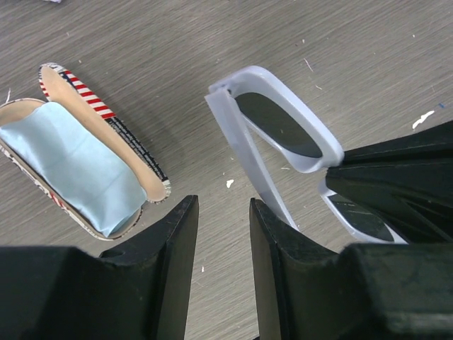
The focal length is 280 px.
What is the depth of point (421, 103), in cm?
31.3
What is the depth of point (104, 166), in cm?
27.7
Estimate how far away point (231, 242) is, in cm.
32.0
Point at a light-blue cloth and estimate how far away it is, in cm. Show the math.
Location: (92, 178)
Edge pixels: (26, 117), (131, 215)
Apparent size = sqrt((131 - 26)**2 + (215 - 117)**2) = 144 px
Physical size ~ 13.6 cm
Distance = focal length * physical size / apparent size = 280 * 13.6 / 144 = 26.4 cm
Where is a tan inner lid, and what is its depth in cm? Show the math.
Location: (61, 93)
Edge pixels: (41, 73), (163, 197)
Apparent size = sqrt((163 - 41)**2 + (197 - 73)**2) = 174 px
Physical size ~ 15.5 cm
Distance = focal length * physical size / apparent size = 280 * 15.5 / 174 = 24.9 cm
